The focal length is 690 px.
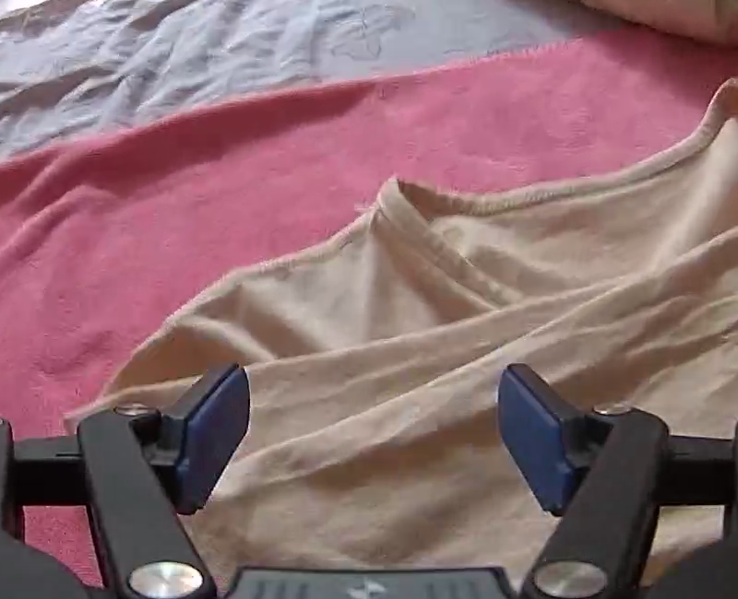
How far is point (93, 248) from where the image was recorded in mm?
283

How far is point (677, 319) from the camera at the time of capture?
0.20m

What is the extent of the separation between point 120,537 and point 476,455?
13.2 centimetres

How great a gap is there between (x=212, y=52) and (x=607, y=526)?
370mm

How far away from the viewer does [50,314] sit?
0.859 feet

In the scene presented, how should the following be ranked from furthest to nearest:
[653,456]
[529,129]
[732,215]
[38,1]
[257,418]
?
[38,1] > [529,129] > [732,215] > [257,418] > [653,456]

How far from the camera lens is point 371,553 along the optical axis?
178 millimetres

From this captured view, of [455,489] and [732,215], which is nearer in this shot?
[455,489]

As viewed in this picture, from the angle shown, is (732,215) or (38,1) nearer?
(732,215)

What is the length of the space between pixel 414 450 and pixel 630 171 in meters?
0.15

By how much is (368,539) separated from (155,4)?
0.39 metres

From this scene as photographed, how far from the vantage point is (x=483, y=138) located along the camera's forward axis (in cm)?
29.4

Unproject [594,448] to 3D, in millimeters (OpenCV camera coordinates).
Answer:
(35, 24, 102)

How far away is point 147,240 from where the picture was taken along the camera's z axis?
0.932 ft

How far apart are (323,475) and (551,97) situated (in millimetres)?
209

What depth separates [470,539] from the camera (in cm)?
17.2

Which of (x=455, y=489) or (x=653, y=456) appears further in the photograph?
(x=455, y=489)

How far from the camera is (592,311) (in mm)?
207

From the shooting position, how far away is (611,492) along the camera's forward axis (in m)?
0.08

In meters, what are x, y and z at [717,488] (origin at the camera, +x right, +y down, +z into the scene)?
(0.051, 0.029, 0.090)

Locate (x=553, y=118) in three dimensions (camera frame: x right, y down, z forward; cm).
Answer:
(8.4, -8.1, 29.5)

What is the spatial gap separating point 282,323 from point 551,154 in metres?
0.14

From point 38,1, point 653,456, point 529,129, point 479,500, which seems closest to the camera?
point 653,456
